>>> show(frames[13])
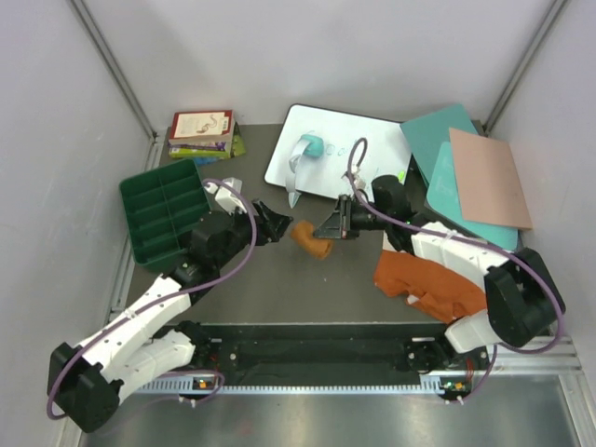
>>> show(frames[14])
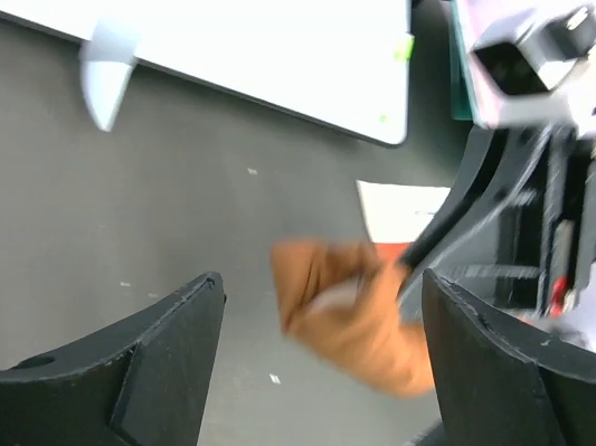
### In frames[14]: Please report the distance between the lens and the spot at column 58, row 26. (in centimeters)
30.1 centimeters

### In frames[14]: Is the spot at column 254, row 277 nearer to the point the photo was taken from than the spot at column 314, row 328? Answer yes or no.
no

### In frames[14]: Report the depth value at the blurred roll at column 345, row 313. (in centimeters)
17.9 centimeters

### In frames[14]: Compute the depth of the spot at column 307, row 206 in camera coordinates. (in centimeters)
44.0 centimeters

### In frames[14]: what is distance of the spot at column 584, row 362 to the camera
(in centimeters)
6.9 centimeters

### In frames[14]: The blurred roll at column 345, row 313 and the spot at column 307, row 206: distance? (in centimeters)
26.7 centimeters

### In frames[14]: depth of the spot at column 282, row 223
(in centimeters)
41.5 centimeters

